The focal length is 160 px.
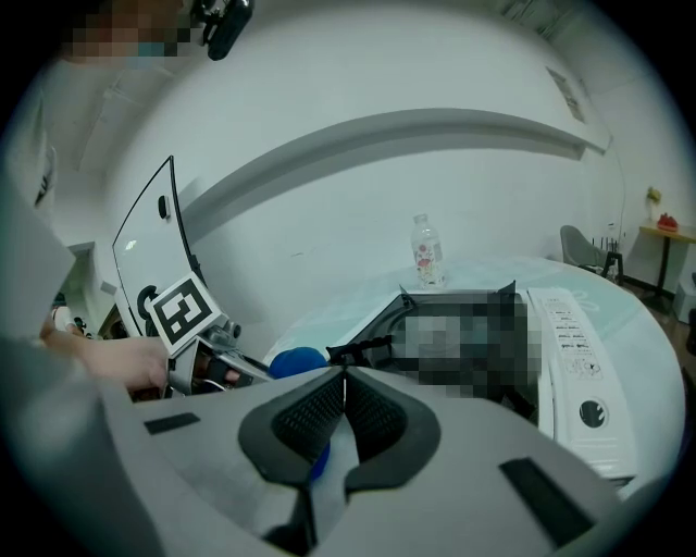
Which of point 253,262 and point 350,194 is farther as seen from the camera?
point 253,262

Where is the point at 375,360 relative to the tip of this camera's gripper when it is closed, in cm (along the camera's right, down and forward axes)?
(3.9, 3.7, 7.2)

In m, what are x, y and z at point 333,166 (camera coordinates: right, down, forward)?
(-0.073, -0.569, 0.707)

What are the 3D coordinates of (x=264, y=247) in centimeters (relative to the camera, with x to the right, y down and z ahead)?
(-46.2, -19.6, 84.2)

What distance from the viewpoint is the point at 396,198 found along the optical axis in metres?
0.737

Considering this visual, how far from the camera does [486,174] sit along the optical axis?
2.135 feet

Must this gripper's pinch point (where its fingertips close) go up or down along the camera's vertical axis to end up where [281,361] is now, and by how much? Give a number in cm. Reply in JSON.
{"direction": "down", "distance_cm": 3.9}

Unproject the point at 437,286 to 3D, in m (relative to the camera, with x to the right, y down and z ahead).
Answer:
(0.259, 0.011, 0.440)

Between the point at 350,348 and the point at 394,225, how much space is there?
0.724m

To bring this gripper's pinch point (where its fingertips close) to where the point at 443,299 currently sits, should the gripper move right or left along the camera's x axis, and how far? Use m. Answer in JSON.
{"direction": "right", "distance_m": 0.163}

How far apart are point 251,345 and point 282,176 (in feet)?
3.611

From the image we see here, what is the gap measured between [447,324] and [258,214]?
0.959m

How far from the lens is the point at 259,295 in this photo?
0.927 metres

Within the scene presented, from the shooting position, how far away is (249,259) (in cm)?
86.6

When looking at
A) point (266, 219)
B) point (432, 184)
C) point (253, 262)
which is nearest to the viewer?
point (432, 184)

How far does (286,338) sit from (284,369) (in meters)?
0.347

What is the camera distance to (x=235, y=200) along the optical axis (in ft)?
2.516

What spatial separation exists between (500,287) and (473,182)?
0.689m

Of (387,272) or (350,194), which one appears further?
(387,272)

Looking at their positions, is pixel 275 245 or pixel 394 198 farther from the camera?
pixel 275 245

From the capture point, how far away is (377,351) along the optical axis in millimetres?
185

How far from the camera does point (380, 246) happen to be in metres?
0.809

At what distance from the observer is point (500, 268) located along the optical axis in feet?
1.491

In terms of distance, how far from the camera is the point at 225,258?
871 millimetres

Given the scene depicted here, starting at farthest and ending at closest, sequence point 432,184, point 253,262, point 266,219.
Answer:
point 253,262 → point 266,219 → point 432,184

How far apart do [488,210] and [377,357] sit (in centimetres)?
103.2

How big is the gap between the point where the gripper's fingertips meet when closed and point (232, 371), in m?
0.115
